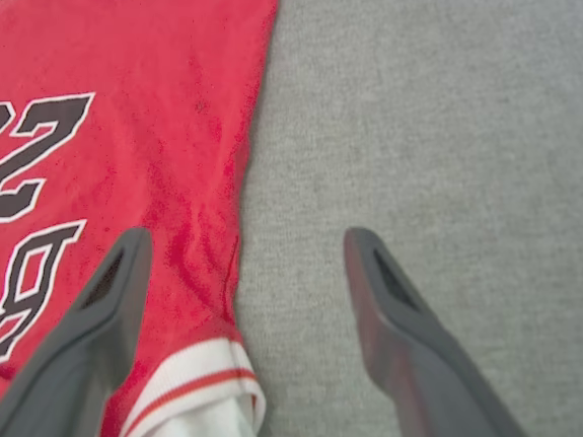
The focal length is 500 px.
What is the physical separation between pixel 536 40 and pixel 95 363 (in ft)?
0.73

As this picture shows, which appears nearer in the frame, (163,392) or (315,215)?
(163,392)

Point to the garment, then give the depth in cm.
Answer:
(20, 118), 25.8 cm

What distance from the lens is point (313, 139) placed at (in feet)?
0.69

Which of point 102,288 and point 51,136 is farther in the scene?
point 51,136

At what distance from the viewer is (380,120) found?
0.21 metres

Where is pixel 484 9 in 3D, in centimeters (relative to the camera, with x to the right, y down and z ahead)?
(8.9, -9.7, 23.6)

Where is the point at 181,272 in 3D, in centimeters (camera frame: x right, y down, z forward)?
(-4.1, 2.0, 18.2)

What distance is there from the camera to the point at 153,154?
0.22 metres

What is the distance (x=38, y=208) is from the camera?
216mm

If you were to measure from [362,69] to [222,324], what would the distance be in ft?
0.43

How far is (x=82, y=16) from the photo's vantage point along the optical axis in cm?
30.3

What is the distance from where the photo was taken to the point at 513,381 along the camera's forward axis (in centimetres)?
15.3

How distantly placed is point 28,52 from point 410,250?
264 millimetres

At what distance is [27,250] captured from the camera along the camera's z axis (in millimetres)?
204

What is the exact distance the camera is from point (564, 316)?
16.0 cm

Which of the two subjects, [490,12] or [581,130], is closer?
[581,130]

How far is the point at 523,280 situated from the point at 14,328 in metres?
0.18
